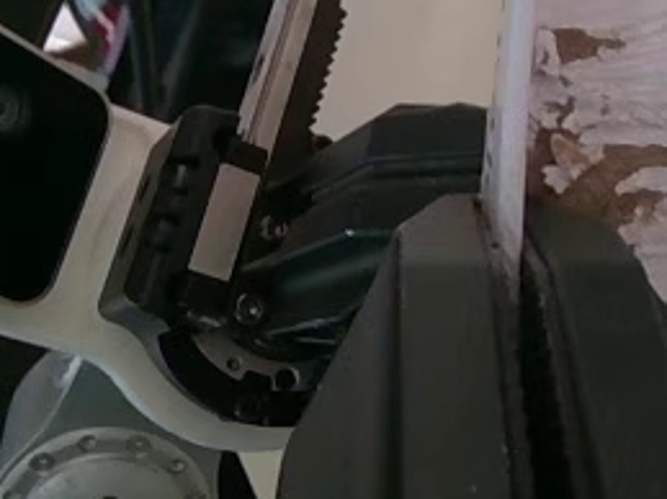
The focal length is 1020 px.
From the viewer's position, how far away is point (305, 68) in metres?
0.194

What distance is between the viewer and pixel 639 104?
0.112 meters

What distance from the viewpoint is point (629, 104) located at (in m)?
0.111

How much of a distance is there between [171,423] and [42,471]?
86mm

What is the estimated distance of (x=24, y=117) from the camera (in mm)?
173

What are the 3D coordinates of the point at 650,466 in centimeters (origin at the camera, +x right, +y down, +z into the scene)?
(2.0, 1.3, 6.3)

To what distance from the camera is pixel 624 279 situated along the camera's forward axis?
0.246 ft

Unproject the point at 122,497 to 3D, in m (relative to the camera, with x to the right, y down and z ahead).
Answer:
(-0.051, 0.060, 0.257)

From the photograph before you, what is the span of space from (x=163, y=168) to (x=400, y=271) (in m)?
0.110

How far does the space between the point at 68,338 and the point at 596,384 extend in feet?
0.419

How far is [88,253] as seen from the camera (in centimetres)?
18.1

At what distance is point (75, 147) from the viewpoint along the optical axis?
18.0 centimetres

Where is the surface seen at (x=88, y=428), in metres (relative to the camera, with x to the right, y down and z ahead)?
(-0.058, 0.042, 0.254)

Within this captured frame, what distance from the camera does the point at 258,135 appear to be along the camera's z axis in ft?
0.610

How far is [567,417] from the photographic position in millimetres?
66
